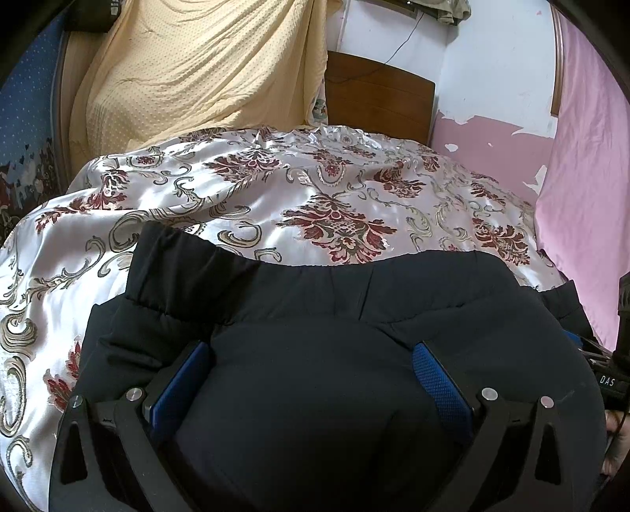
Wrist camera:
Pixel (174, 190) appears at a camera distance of 11.8 in.
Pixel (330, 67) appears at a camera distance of 38.1 in.
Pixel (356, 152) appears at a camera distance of 32.6 in.
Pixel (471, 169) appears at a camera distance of 39.4 in.
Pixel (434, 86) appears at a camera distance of 41.4 in.
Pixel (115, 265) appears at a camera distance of 7.3 in.
